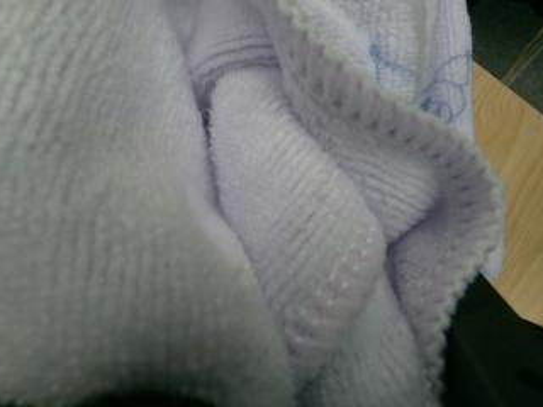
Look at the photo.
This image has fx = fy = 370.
Q: Point to the towel. Return JSON.
A: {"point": [146, 204]}
Q: depth of the spot at pixel (162,273)
I need it in metres. Return JSON.
A: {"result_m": 0.053}
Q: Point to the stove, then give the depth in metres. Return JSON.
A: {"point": null, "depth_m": null}
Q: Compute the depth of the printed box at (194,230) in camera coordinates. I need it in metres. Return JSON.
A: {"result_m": null}
